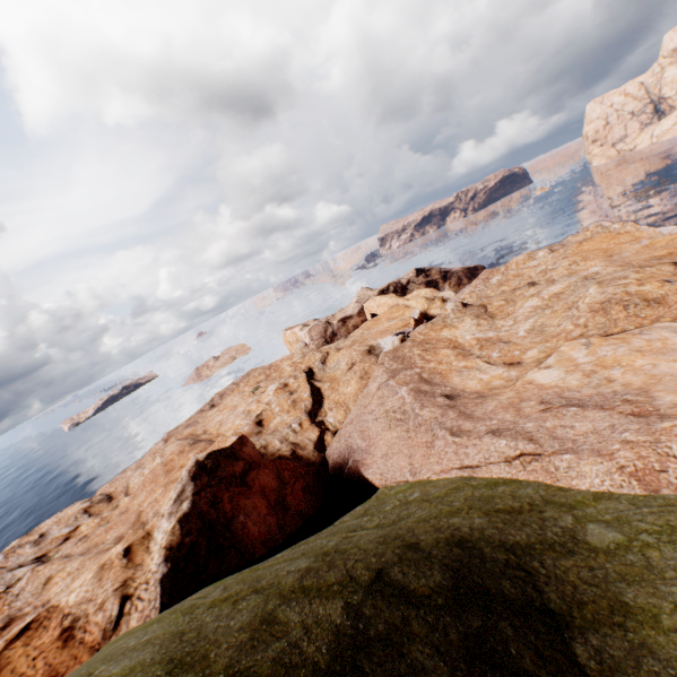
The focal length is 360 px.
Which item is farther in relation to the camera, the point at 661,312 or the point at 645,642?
the point at 661,312

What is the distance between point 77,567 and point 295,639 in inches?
683

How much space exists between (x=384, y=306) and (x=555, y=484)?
58621 mm

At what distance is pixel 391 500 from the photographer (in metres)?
22.3

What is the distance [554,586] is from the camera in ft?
36.1

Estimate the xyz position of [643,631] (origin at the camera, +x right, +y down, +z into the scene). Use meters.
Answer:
(7.70, 7.40, 9.49)

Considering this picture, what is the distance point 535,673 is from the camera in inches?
321

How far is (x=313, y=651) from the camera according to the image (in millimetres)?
7947

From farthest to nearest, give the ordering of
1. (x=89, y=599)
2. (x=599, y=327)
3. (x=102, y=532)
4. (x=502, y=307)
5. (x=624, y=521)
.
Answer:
(x=502, y=307) > (x=599, y=327) > (x=102, y=532) > (x=89, y=599) > (x=624, y=521)

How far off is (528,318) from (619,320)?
911 centimetres

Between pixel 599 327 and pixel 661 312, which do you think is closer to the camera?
pixel 661 312

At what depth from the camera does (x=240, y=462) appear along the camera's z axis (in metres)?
25.0

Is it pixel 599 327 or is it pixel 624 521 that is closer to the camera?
pixel 624 521

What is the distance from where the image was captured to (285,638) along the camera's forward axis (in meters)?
8.37

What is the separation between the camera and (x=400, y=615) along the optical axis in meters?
9.16

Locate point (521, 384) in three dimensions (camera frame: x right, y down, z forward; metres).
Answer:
(12.64, 3.22, 25.38)

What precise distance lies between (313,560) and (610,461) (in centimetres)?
1374

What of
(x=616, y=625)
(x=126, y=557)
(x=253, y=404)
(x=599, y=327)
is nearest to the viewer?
(x=616, y=625)

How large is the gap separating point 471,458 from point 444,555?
1052 cm

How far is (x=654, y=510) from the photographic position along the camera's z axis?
45.8 feet

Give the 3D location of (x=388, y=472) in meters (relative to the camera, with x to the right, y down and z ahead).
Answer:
(3.66, 10.01, 27.23)

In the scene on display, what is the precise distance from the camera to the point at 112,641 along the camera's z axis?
12.6 meters

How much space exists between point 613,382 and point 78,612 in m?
28.4
